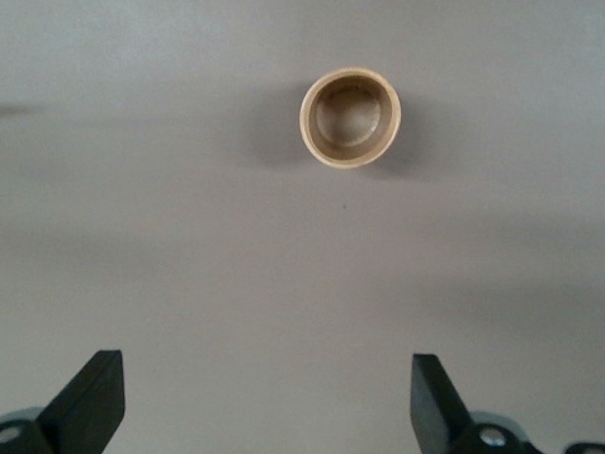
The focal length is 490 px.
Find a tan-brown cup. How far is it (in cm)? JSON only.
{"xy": [350, 107], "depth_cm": 50.9}
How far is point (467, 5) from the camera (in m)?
0.49
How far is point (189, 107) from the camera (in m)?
0.53
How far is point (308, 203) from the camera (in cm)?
54.1
